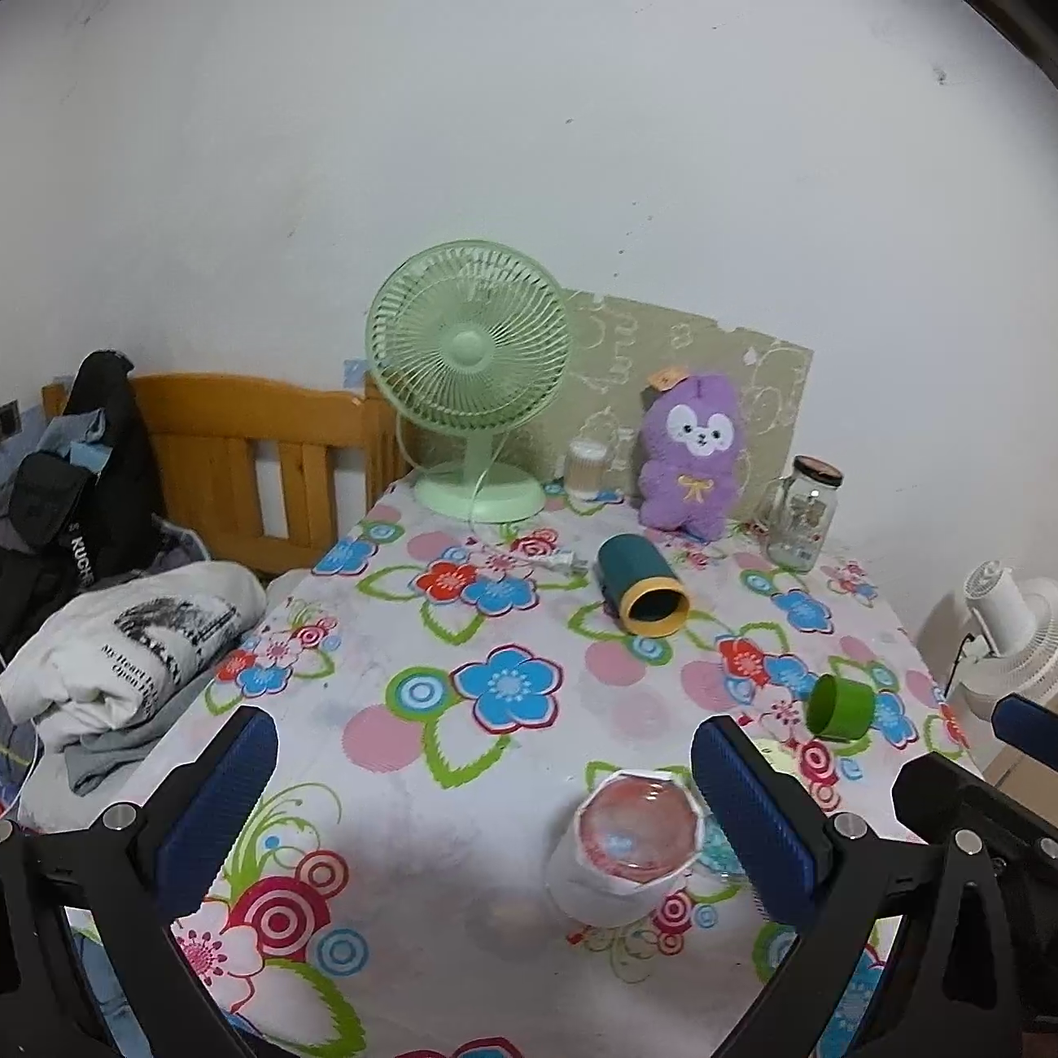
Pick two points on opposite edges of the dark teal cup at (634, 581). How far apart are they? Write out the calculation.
Real span ≈ 11.2 cm
Edges: (606, 540), (670, 634)
Apparent span = √((670 - 606)² + (634 - 540)²) = 114 px
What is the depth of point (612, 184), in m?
0.505
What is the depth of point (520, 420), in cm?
53.8
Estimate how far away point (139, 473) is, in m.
0.767
